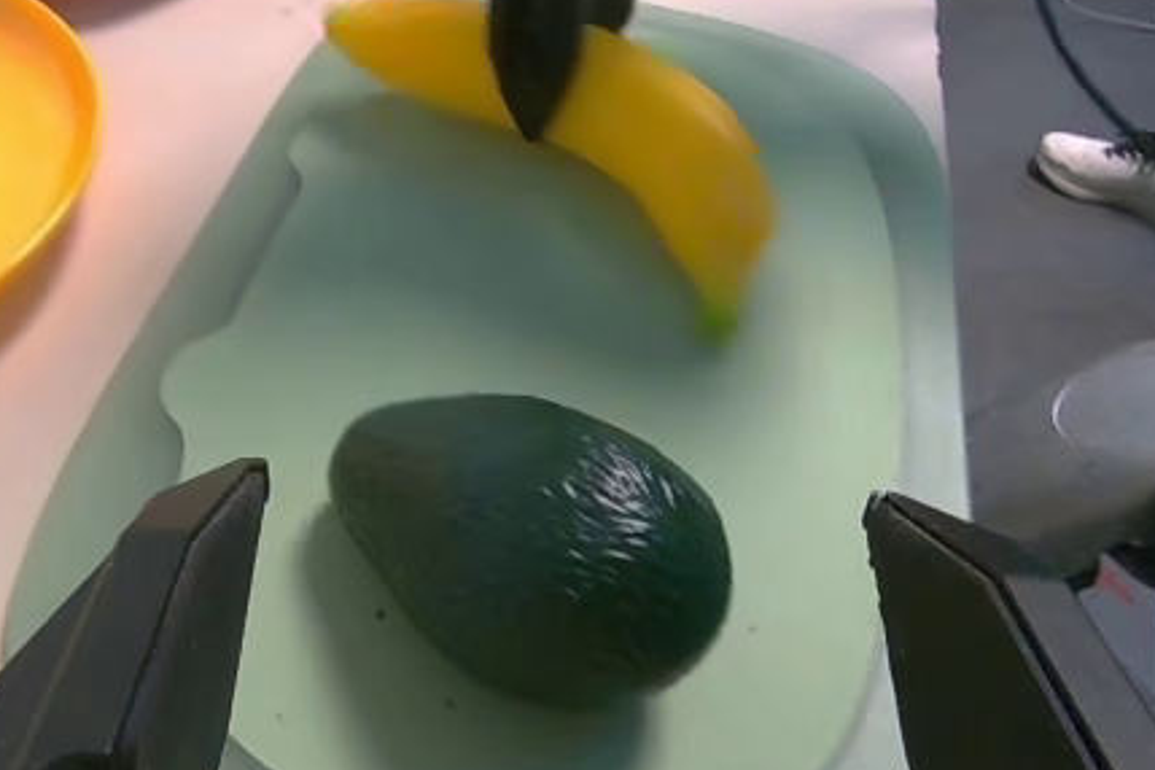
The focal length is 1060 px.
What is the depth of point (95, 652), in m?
0.087
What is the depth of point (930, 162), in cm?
33.1
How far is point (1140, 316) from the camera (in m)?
1.403
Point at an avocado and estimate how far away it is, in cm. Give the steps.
Pixel: (537, 545)
Edge pixels: (461, 669), (587, 417)
Span in pixels = √((587 - 461)² + (669 - 417)²) = 282 px
Real span ≈ 5.1 cm
Depth = focal length · real span / span in pixels = 1060 · 5.1 / 282 = 19.2 cm
